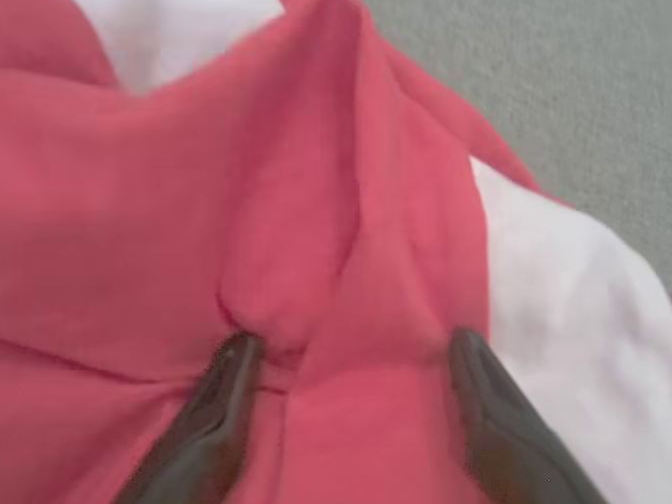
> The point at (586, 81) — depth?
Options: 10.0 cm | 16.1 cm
16.1 cm
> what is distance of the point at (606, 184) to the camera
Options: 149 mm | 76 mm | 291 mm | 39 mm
149 mm
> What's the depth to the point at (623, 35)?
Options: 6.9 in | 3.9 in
6.9 in
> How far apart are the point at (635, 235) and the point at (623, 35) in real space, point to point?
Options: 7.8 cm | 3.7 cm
7.8 cm
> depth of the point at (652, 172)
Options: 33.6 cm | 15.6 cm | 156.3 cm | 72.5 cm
15.6 cm
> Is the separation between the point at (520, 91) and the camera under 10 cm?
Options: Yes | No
No
